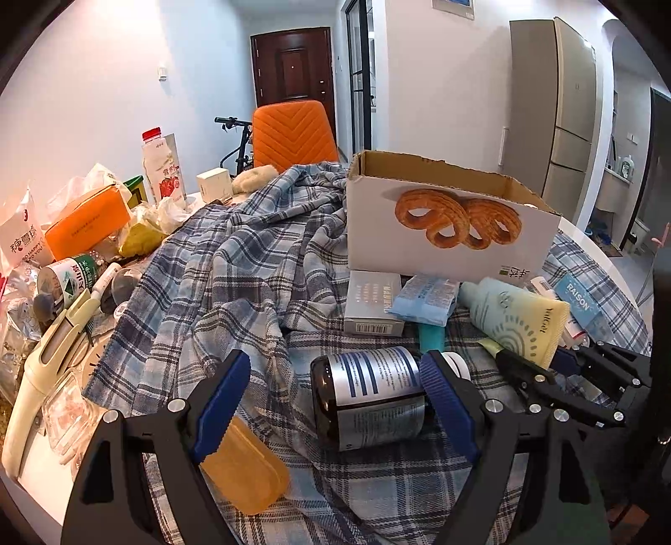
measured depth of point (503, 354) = 15.6 cm.
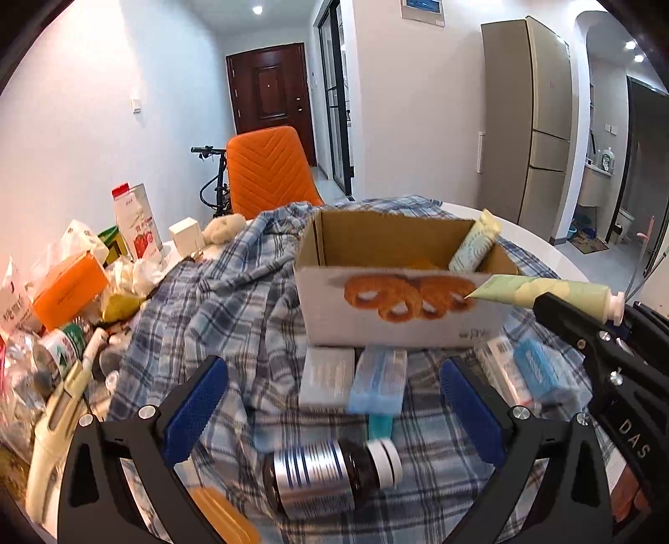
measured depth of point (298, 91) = 313.7 cm.
